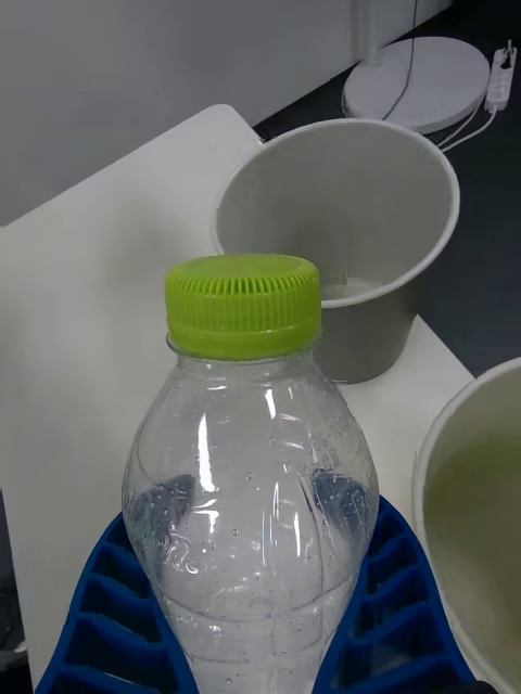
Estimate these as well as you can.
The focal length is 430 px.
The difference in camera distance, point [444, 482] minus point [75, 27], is -39.4in.
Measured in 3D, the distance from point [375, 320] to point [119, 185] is 25.6in.
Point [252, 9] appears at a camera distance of 60.9in.
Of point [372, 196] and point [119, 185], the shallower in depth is point [372, 196].
